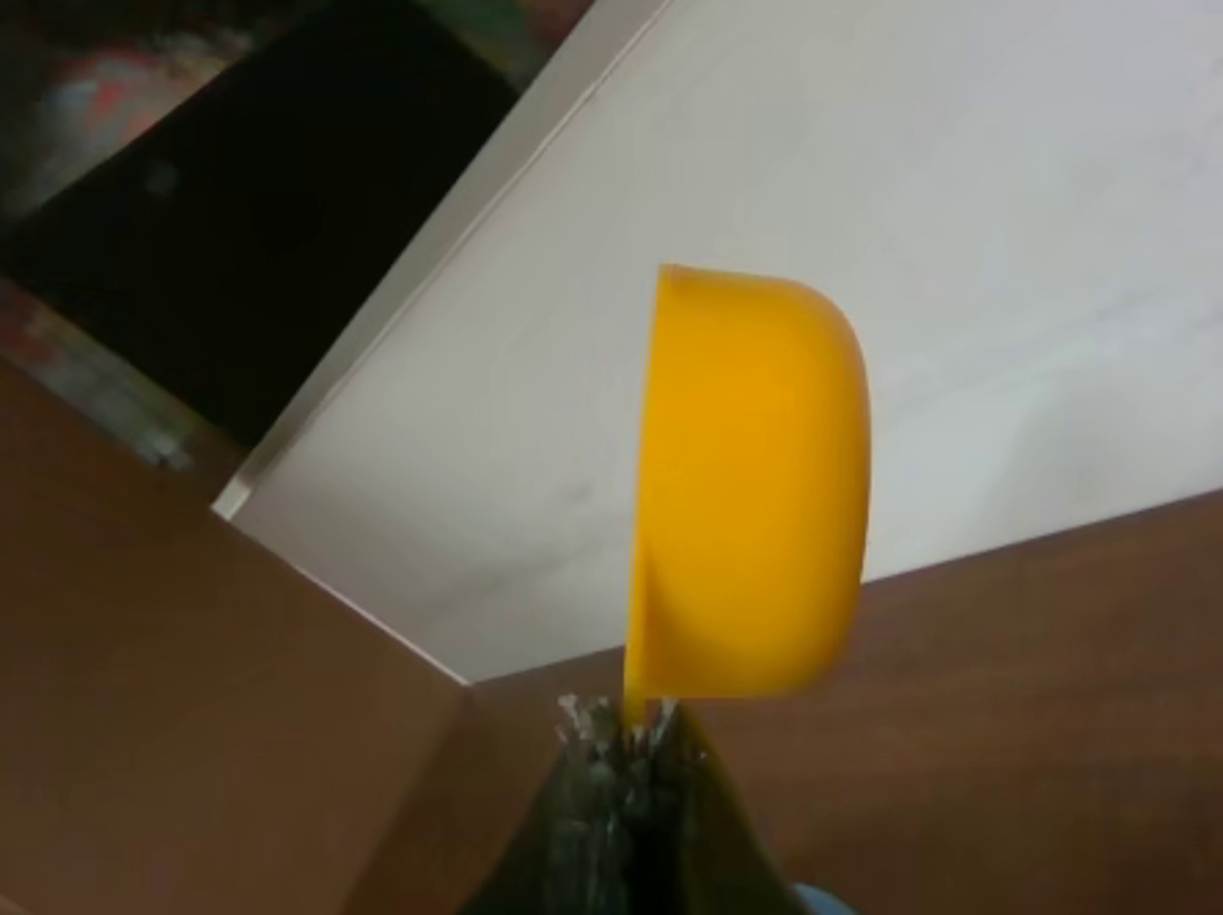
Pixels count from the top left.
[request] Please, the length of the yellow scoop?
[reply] 2.0 inches end to end.
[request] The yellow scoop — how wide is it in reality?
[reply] Best guess: 1.1 inches.
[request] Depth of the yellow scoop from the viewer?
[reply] 3.9 inches or so.
